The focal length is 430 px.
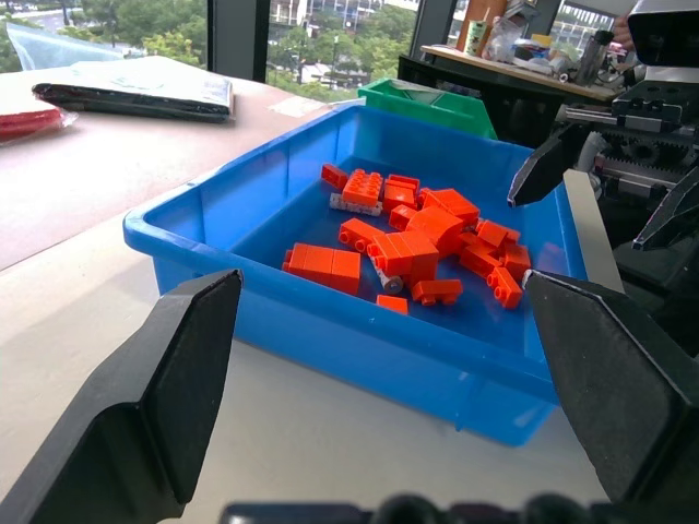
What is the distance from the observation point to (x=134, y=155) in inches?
16.84

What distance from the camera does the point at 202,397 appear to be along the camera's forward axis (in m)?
0.077

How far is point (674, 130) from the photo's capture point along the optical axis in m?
0.215

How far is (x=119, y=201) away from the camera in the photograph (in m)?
0.343

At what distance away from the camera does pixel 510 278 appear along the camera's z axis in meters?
0.301

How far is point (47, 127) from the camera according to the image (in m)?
0.439

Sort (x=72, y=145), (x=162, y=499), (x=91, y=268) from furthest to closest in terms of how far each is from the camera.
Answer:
(x=72, y=145)
(x=91, y=268)
(x=162, y=499)

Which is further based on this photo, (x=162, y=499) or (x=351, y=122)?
(x=351, y=122)

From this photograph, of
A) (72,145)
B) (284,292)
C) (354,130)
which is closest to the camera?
(284,292)

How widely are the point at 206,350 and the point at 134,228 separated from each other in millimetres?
150

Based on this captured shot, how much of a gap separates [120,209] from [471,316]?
0.273 meters

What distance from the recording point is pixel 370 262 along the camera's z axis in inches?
12.34

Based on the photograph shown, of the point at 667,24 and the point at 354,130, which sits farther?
the point at 354,130

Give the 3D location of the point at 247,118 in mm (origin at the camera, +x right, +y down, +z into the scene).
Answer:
(-137, -199, 589)

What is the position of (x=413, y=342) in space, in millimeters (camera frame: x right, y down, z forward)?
(27, 33, 178)

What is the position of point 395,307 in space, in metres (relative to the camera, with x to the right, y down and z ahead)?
(0.028, 0.026, 0.254)

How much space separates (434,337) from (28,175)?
370mm

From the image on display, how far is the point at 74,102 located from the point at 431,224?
0.454m

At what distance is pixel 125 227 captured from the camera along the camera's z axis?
207mm

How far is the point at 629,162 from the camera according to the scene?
24.1 cm

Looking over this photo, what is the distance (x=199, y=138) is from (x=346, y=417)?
405 millimetres

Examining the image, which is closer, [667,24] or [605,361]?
[605,361]
